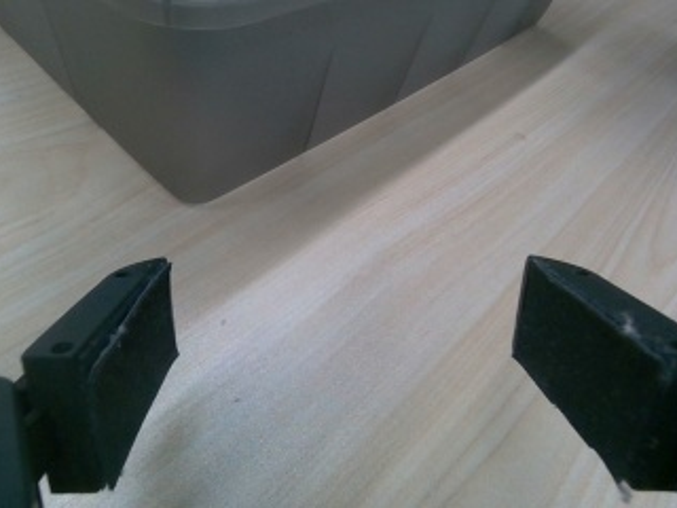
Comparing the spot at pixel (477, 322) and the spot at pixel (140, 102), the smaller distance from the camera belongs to the spot at pixel (140, 102).
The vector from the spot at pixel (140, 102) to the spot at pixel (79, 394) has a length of 10 cm.
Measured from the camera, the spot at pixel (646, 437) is 7 cm away.
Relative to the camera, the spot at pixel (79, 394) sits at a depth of 6 cm.
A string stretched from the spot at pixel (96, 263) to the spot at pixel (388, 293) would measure 10 cm.
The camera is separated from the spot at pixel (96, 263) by 14 cm.
